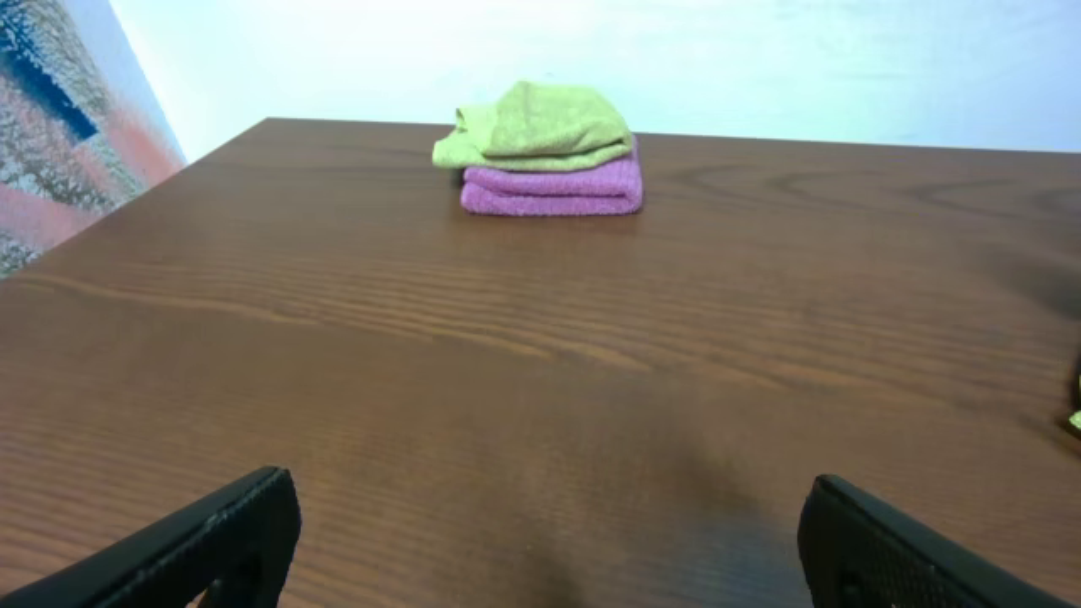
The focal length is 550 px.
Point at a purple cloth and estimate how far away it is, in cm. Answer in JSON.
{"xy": [598, 191], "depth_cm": 44.2}
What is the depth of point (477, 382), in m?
0.320
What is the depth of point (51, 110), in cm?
65.7
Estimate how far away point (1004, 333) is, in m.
0.326
